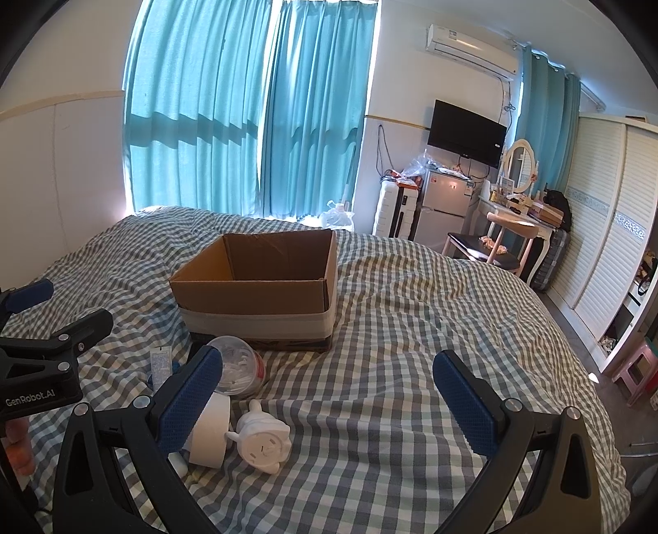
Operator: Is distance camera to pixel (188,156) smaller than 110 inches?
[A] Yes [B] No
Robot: A
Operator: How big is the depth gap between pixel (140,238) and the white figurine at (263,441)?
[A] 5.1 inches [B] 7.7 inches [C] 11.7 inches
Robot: C
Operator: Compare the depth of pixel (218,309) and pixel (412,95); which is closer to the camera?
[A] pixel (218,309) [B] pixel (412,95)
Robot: A
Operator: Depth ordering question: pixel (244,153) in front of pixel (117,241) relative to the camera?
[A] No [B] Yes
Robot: A
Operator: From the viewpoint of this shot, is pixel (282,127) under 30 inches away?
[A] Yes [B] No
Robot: B
